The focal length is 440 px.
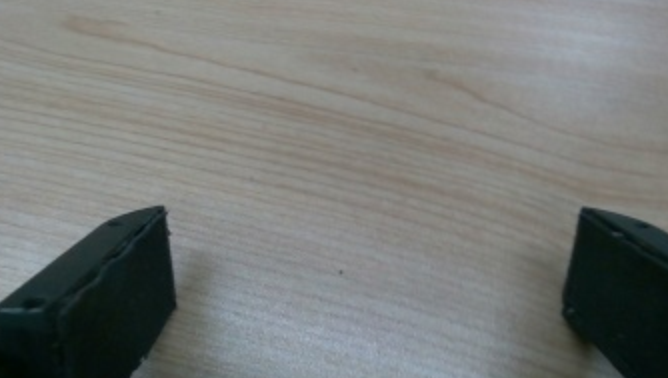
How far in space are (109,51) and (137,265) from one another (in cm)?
9.0

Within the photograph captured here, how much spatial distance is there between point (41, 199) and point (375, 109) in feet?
0.294

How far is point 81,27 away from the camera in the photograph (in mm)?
137

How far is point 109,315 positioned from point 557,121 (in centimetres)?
11.7

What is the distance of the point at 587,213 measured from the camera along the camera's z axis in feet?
0.260

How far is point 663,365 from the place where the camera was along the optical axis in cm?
6.4

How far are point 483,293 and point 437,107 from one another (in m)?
0.053

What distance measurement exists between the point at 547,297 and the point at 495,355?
0.061 feet

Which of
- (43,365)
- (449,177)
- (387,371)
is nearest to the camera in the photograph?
(43,365)

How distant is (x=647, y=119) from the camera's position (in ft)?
0.397

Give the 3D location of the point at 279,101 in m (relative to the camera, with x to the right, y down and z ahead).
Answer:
(-0.016, -0.025, 0.123)

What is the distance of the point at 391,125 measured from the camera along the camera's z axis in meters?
0.119

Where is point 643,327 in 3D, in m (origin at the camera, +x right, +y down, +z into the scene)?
(0.048, 0.021, 0.067)

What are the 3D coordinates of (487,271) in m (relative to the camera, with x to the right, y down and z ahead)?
(0.035, 0.019, 0.100)

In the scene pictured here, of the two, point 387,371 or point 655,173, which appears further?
point 655,173

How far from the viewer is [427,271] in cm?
10.0

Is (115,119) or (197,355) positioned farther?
(115,119)

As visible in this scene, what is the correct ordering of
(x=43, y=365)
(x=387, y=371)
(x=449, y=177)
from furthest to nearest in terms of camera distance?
1. (x=449, y=177)
2. (x=387, y=371)
3. (x=43, y=365)

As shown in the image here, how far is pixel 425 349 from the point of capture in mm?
92

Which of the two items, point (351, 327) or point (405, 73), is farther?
point (405, 73)

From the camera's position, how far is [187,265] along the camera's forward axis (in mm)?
100

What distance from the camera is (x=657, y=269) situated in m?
0.064

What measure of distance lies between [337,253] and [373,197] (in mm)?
17
